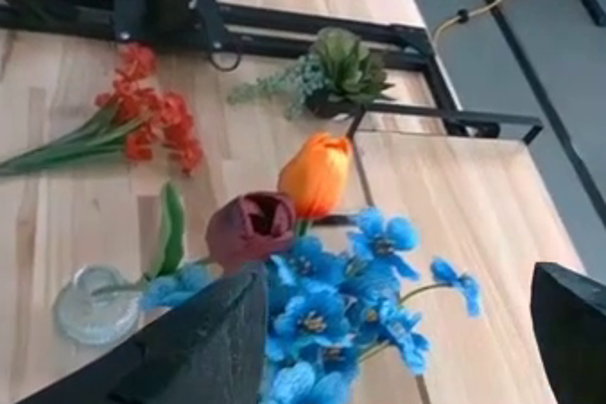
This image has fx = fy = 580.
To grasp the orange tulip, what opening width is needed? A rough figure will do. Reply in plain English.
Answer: Just about 33mm.
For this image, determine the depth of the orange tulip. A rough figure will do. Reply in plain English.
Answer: The orange tulip sits about 279mm away.
